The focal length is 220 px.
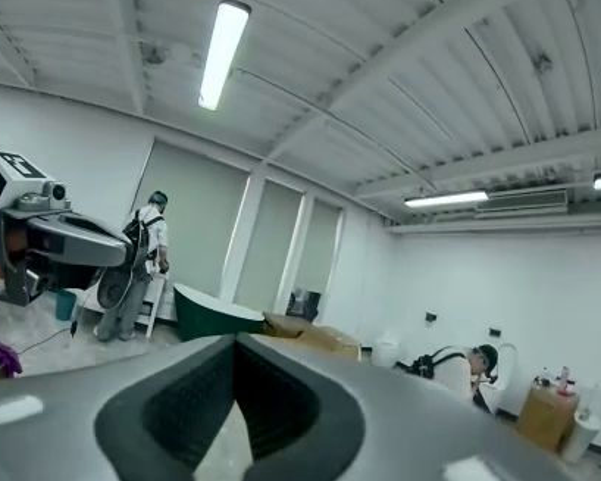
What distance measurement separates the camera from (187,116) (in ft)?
8.649

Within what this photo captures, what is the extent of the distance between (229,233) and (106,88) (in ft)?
9.574

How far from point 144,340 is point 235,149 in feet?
10.095

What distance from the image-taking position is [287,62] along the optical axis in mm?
1684

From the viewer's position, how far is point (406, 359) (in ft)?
13.822

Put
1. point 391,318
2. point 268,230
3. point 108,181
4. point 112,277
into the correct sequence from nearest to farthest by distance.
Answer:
point 112,277 < point 108,181 < point 268,230 < point 391,318

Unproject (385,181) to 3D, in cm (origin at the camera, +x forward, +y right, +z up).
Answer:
(369.1, 142.6, 93.7)

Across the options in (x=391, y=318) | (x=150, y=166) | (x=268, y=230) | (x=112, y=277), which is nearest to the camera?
(x=112, y=277)

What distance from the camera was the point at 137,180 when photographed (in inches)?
99.37

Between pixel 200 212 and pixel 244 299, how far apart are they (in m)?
1.615

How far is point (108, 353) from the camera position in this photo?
1.523 m

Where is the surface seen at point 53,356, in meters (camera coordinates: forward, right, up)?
(1.020, -1.957, -1.064)

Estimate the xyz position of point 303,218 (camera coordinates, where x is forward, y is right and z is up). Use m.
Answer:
(4.043, 0.059, 0.390)

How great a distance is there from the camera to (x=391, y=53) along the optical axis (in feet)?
4.371

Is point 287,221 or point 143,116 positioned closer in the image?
point 143,116

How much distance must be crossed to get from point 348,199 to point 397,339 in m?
2.922

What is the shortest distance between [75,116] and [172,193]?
1.998 metres

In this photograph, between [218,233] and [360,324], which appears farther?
[360,324]

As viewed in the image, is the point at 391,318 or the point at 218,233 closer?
the point at 218,233

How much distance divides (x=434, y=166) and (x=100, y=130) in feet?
15.725

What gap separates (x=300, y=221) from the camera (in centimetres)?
403.7

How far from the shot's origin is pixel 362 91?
1691 millimetres

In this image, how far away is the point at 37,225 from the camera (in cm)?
11.5
